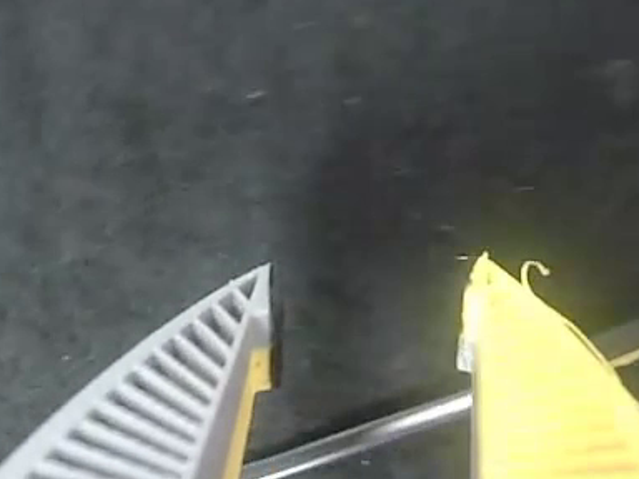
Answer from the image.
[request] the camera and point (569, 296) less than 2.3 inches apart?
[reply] no
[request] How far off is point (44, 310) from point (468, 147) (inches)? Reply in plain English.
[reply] About 3.2 inches.
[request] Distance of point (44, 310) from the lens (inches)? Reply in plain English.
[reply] It's roughly 5.5 inches from the lens.
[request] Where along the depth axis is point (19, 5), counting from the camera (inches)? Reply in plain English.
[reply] I'd estimate 4.9 inches.
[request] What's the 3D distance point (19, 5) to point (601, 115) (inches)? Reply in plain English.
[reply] Close to 3.9 inches.
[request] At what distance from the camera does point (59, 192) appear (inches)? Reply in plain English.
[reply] Approximately 5.2 inches.
